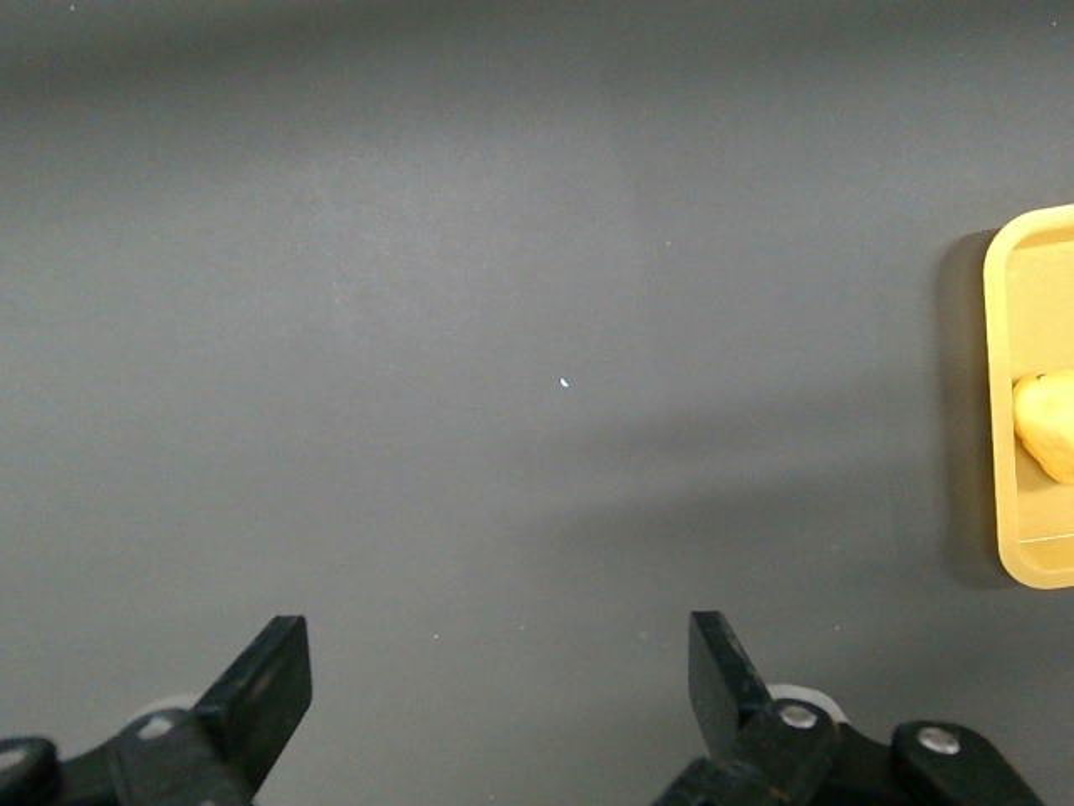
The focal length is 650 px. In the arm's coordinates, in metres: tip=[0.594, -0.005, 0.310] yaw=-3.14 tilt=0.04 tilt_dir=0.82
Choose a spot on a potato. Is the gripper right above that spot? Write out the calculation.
Potato: at (1047, 423)
Where the gripper would land: (540, 444)
Error right in the image ~ 0.341 m
Error up in the image ~ 0.016 m
Image right, in the arm's axes = (cos(yaw), sin(yaw)) = (cos(-3.14), sin(-3.14)) = (-1.000, -0.002)
Image up, in the arm's axes = (-sin(yaw), cos(yaw)) = (0.002, -1.000)
Move = error right * image right + error up * image up = 0.341 * (-1.000, -0.002) + 0.016 * (0.002, -1.000) = (-0.341, -0.017) m
New position = tip + move = (0.594, -0.005) + (-0.341, -0.017) = (0.253, -0.022) m
Length of the move = sqrt((-0.341)**2 + (-0.017)**2) = 0.341 m
Lined up (within 0.02 m)? 0.341 >= 0.02, so no
